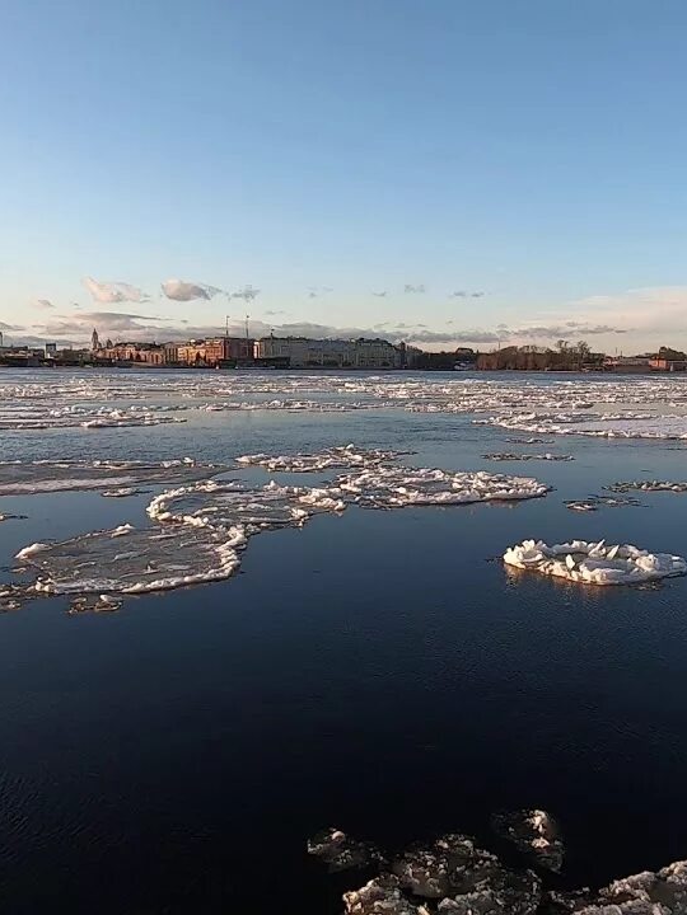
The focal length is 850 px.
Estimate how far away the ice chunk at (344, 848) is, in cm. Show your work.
Edges: (311, 838), (372, 868)
Physical size: about 26.4 cm
Size in pixels = sqrt((372 - 311)^2 + (868 - 838)^2) = 68 px
Distance = focal length * physical size / size in pixels = 850 * 26.4 / 68 = 330.0 cm
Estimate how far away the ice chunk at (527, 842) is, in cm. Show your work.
Edges: (495, 815), (560, 871)
Physical size: about 34.6 cm
Size in pixels = sqrt((560 - 495)^2 + (871 - 815)^2) = 86 px
Distance = focal length * physical size / size in pixels = 850 * 34.6 / 86 = 342.0 cm
